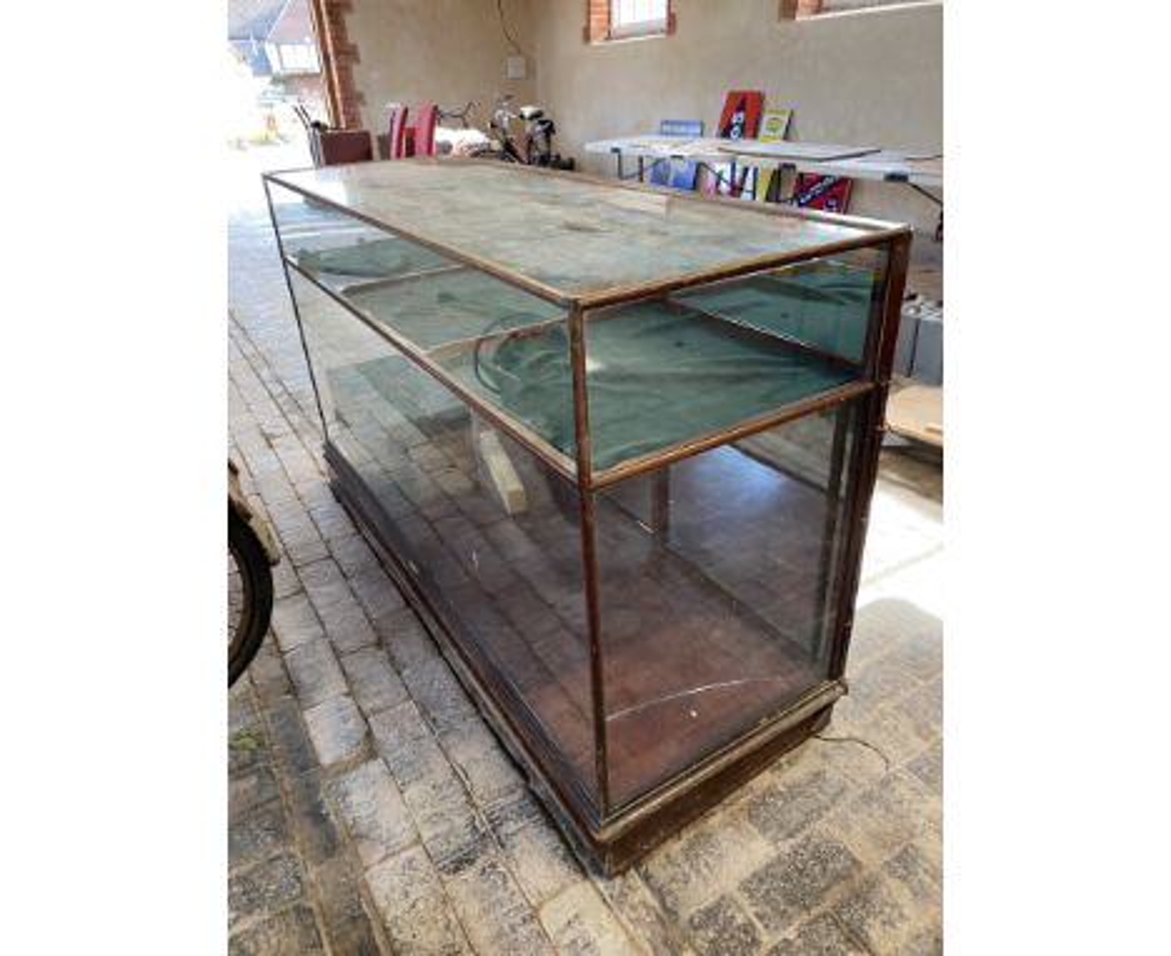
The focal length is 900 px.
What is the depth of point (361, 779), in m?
1.98
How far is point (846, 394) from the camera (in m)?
1.57
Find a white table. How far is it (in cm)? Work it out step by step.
Location: (784, 158)
Endpoints: (586, 143), (942, 171)
Apparent span = sqrt((942 - 586)^2 + (171 - 143)^2) = 357 px
Physical span ≈ 177.4 cm
Depth = focal length * physical span / apparent span = 900 * 177.4 / 357 = 447.2 cm
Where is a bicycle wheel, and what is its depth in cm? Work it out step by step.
Location: (246, 594)
Endpoints: (231, 684), (233, 509)
Apparent span = sqrt((233 - 231)^2 + (684 - 509)^2) = 175 px
Physical span ≈ 42.2 cm
Depth = focal length * physical span / apparent span = 900 * 42.2 / 175 = 217.0 cm
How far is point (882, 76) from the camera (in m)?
4.94
